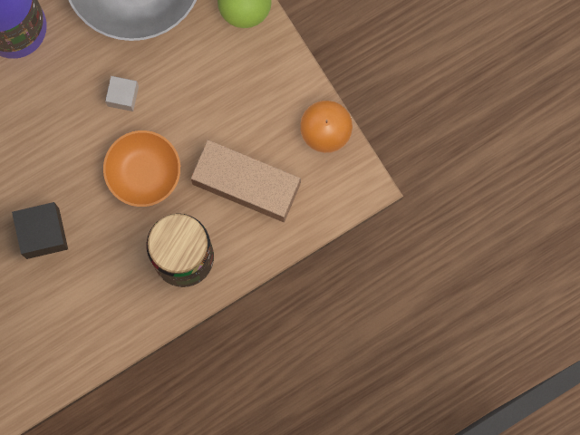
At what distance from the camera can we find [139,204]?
2748 millimetres

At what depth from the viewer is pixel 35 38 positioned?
276.5 cm

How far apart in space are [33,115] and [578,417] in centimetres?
106.8

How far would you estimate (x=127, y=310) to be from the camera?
2.756m

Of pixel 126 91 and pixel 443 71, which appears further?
pixel 443 71

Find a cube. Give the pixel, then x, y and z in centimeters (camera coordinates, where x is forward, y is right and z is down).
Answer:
[40,230], at (271.5, -32.0, 1.7)

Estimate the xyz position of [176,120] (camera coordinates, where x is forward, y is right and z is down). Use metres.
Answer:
(2.792, -0.150, -0.128)

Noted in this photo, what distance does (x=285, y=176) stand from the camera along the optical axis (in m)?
2.728

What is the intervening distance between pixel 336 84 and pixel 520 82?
297 millimetres

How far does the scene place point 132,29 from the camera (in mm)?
2792

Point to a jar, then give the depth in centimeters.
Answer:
[180,250], 262.3 centimeters

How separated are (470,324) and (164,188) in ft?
2.558

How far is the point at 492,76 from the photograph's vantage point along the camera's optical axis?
342.5 cm

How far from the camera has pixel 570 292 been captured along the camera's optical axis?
3.374 metres

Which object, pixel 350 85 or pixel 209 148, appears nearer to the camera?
pixel 209 148

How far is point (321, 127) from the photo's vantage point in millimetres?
2727

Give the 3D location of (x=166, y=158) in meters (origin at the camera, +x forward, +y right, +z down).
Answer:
(2.775, -0.162, -0.078)

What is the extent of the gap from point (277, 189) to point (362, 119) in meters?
0.714
